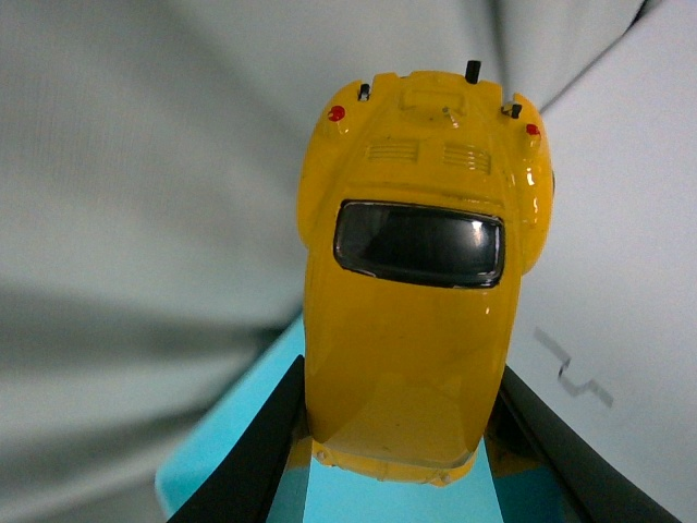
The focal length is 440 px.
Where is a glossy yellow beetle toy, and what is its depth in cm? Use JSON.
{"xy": [425, 198], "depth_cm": 6.8}
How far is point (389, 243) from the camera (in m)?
0.07
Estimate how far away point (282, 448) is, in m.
0.07
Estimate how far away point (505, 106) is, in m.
0.07
